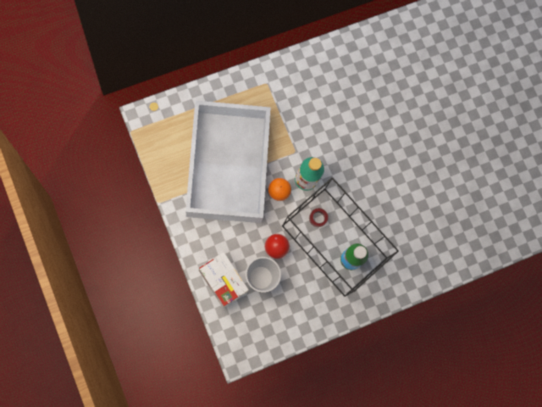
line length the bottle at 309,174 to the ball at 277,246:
0.2 metres
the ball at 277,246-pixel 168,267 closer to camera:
The ball at 277,246
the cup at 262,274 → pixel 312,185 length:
0.3 metres
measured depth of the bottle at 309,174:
2.2 metres
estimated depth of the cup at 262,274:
2.2 metres
